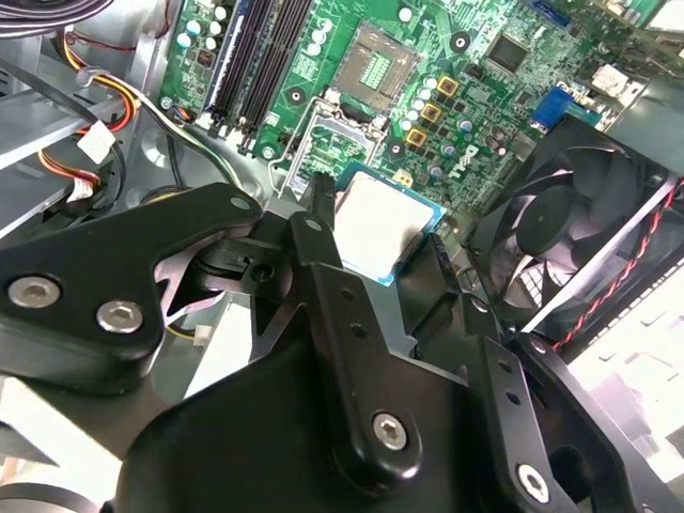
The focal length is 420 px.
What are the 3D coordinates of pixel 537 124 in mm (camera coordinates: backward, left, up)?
(-277, -130, 86)

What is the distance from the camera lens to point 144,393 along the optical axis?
2.63 inches

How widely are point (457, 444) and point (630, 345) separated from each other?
5.30 inches

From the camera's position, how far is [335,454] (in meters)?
0.062

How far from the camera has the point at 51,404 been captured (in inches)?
2.32

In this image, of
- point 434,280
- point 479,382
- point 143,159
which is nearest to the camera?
point 479,382

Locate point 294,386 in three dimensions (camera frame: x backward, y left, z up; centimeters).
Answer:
(-7.1, 0.8, -2.2)

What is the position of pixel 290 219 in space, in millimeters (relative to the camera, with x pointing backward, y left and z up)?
(-112, 13, 9)

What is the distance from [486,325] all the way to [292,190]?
20.7 cm

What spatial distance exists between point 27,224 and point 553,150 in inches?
11.27

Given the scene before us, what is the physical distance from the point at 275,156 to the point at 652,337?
236 millimetres

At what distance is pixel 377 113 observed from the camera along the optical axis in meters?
0.278

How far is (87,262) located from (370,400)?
0.172 feet

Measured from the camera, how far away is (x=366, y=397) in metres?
0.066

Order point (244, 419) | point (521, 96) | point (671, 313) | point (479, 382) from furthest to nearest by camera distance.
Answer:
point (521, 96), point (671, 313), point (479, 382), point (244, 419)

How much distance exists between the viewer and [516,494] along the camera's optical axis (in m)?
0.063

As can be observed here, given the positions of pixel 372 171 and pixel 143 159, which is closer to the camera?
pixel 372 171

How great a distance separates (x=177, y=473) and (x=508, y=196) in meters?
0.237

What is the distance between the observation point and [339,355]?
72 mm

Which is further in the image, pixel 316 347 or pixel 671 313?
pixel 671 313

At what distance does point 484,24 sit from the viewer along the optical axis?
249 millimetres

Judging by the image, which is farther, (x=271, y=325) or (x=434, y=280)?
(x=434, y=280)

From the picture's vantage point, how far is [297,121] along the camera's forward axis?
0.282 metres
